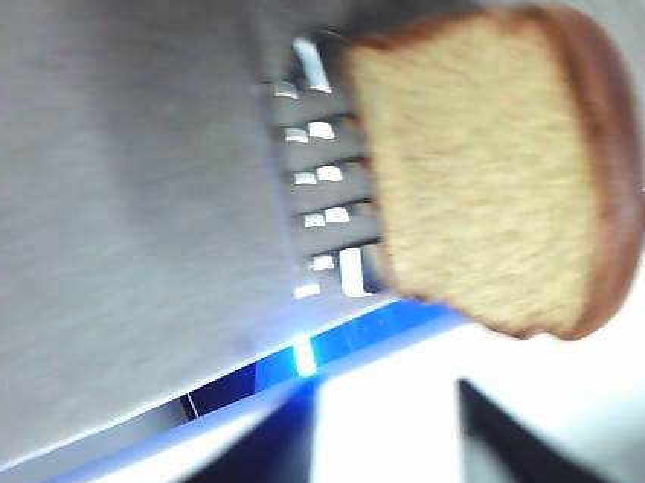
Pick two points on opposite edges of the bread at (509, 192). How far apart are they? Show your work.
True size ≈ 10.0 cm
Opposite edges: (471, 10), (538, 331)
Size in pixels = √((538 − 471)² + (331 − 10)²) = 328 px
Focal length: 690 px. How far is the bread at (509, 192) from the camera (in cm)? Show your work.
Distance from the camera = focal length × true size / size in pixels = 690 × 10.0 / 328 = 21.0 cm
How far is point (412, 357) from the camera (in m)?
0.327
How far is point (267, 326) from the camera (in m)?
0.307
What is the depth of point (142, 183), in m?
0.284
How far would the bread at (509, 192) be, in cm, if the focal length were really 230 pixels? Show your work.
Distance from the camera = focal length × true size / size in pixels = 230 × 10.0 / 328 = 7.0 cm
